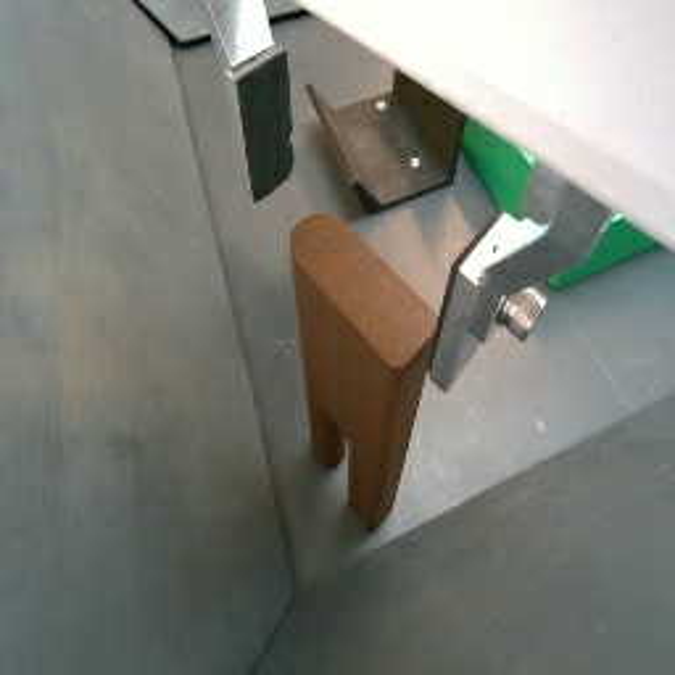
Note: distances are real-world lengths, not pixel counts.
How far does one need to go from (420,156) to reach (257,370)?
0.224 m

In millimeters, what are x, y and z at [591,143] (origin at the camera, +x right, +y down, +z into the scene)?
(41, -23, 64)

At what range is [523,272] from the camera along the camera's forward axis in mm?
96

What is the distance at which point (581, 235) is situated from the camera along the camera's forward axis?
0.083m

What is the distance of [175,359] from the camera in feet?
0.845

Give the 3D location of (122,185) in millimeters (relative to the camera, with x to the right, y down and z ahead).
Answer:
(-155, -85, 306)

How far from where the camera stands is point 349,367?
6.30 inches

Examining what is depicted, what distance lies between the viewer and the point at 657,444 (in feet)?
0.789

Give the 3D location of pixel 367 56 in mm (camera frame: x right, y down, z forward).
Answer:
(45, -251, 487)

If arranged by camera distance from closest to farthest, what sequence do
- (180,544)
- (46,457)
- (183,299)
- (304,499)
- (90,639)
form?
(90,639)
(46,457)
(180,544)
(304,499)
(183,299)

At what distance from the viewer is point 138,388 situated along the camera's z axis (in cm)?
22.9

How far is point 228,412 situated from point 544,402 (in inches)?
8.67

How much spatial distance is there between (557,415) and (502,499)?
0.077 meters

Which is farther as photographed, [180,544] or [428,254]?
[428,254]

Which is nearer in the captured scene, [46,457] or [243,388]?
[46,457]

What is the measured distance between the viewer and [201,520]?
0.216 metres

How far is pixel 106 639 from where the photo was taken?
16.3cm

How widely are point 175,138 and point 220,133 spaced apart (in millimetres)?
55

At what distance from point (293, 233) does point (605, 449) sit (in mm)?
223

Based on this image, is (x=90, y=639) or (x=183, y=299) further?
(x=183, y=299)

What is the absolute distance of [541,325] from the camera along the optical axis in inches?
12.58

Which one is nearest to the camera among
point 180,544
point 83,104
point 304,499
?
point 180,544

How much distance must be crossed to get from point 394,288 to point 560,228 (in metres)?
0.067
